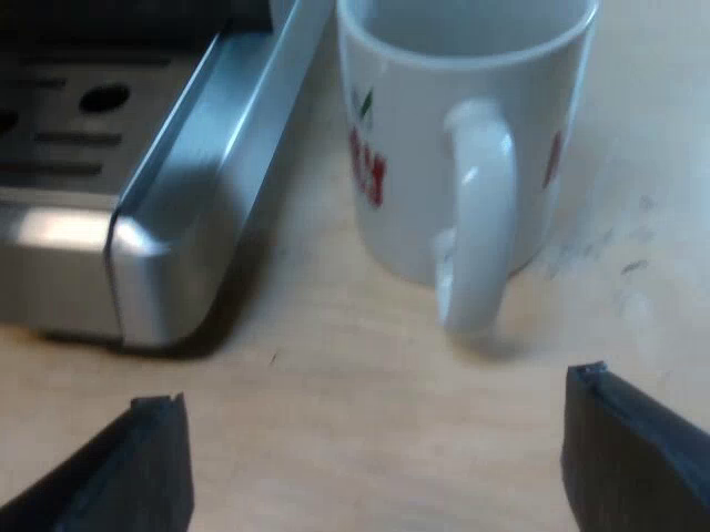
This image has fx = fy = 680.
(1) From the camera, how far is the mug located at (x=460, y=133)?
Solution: about 0.196 m
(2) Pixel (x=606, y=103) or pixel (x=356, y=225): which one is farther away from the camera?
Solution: pixel (x=606, y=103)
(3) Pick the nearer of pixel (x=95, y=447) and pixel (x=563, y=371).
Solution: pixel (x=95, y=447)
